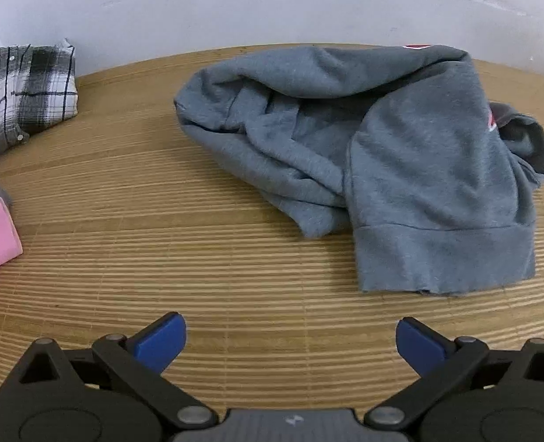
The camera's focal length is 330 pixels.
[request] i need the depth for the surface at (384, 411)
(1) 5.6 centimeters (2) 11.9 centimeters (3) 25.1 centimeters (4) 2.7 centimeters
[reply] 1
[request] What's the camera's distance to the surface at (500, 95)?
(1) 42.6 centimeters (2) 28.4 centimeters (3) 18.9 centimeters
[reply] 1
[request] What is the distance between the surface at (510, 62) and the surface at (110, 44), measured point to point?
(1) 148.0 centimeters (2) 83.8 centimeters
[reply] 2
